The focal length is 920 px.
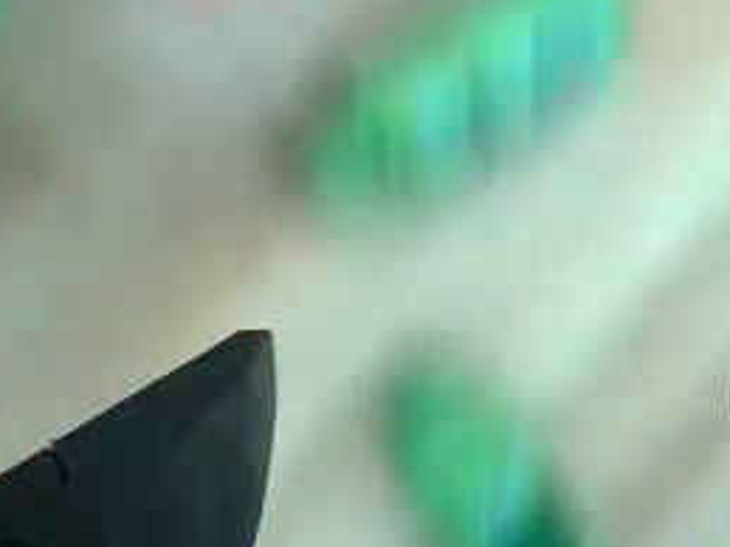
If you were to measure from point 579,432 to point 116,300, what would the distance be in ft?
0.503

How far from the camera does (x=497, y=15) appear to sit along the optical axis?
0.827ft

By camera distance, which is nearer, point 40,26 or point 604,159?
point 40,26

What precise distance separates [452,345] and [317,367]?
0.042 metres

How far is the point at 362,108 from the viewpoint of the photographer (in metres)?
0.234

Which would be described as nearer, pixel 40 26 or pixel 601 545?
pixel 40 26

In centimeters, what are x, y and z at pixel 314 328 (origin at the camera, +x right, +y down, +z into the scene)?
(-1.3, 1.5, 25.3)

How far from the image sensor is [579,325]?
0.942ft

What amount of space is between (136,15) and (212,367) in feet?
0.473

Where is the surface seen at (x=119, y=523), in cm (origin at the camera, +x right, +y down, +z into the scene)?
(-1.7, 1.8, 6.8)

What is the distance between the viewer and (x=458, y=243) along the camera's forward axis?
0.866ft

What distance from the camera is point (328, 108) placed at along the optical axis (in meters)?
0.239

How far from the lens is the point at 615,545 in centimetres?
31.4

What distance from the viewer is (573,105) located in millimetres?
268

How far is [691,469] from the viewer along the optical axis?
32.0 centimetres

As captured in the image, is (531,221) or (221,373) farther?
(531,221)

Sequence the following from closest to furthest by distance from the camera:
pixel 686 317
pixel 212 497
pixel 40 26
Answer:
1. pixel 212 497
2. pixel 40 26
3. pixel 686 317

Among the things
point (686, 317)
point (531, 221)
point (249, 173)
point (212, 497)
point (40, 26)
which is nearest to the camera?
point (212, 497)

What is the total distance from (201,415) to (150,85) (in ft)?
0.506

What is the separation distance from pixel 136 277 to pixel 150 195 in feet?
0.068

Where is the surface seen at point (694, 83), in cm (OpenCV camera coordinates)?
(10.6, -6.1, 28.3)

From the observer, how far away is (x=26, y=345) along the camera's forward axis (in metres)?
0.226

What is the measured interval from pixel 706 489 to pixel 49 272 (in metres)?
0.236
